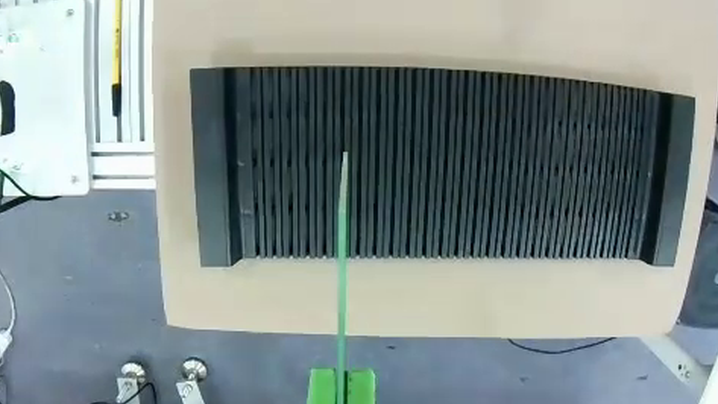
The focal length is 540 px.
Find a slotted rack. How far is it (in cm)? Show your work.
Location: (498, 166)
Endpoints: (441, 68), (442, 256)
Span in pixels = √((442 - 441)² + (256 - 68)²) = 188 px
Physical span ≈ 17.7 cm
Distance from the camera = focal length × physical span / span in pixels = 540 × 17.7 / 188 = 50.8 cm
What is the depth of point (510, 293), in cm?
55.3
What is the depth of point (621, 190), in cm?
49.4
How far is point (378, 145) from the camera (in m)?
0.48
